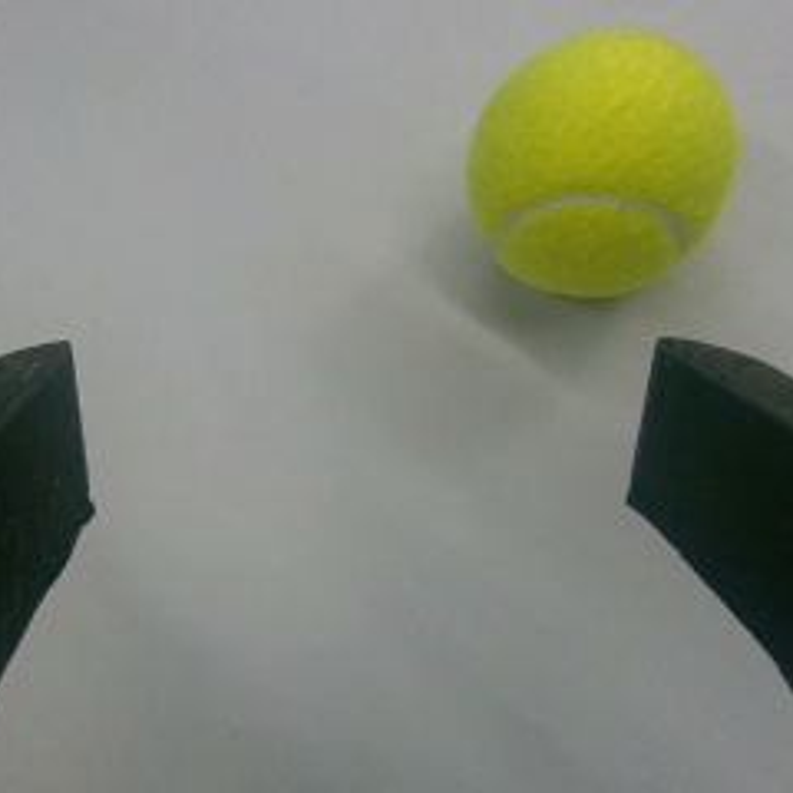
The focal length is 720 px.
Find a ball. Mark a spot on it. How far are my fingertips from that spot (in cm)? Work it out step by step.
Where the fingertips would meet: at (366, 437), depth ≈ 11.2 cm
Ball: at (606, 160), depth ≈ 16.1 cm
Ahead = object depth − fingertip depth = 16.1 − 11.2 = 4.9 cm
Right of the fingertips ≈ 5.8 cm
Down from the fingertips ≈ -6.0 cm
Distance = √(ahead² + right² + down²) = √(4.9² + 5.8² + (-6.0)²) = 9.7 cm
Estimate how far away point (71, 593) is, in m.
0.205
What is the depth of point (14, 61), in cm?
30.7
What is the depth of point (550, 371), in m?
0.206
